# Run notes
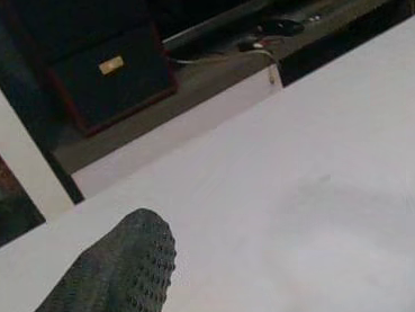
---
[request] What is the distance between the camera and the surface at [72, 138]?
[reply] approx. 989 mm
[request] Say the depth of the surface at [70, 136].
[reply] approx. 1001 mm
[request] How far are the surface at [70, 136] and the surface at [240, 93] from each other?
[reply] approx. 377 mm
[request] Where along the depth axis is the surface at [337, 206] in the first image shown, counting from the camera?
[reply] approx. 356 mm
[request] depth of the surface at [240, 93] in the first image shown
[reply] approx. 1061 mm
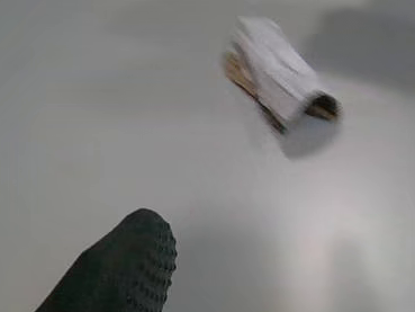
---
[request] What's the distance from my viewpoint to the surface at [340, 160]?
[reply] approx. 232 mm
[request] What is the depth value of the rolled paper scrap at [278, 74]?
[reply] approx. 258 mm
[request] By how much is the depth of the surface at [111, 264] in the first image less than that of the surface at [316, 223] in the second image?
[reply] 135 mm
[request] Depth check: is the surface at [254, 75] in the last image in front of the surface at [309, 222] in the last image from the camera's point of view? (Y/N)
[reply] N
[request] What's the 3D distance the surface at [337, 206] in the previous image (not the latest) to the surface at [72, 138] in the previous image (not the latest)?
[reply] approx. 742 mm
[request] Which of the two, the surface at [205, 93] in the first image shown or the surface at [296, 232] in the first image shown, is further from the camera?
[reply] the surface at [205, 93] in the first image shown
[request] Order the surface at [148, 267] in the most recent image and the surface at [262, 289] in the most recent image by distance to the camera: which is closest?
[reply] the surface at [148, 267] in the most recent image
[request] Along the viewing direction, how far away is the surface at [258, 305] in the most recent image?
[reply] approx. 188 mm
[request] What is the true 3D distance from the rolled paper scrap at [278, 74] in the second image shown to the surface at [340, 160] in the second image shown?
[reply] approx. 61 mm
